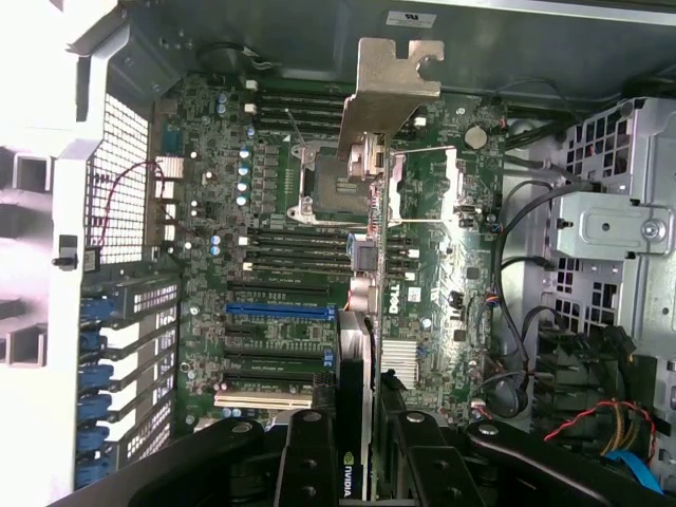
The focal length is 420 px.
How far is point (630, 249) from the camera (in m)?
0.307
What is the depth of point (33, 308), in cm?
38.1
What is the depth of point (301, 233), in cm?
37.2
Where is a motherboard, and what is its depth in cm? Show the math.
Pixel: (266, 222)
Edge pixels: (174, 255), (493, 240)
Size in the image = √((493 - 174)² + (255 - 240)²) = 319 px
Real size ≈ 28.9 cm
Distance = focal length · real size / size in the image = 420 · 28.9 / 319 = 38.1 cm
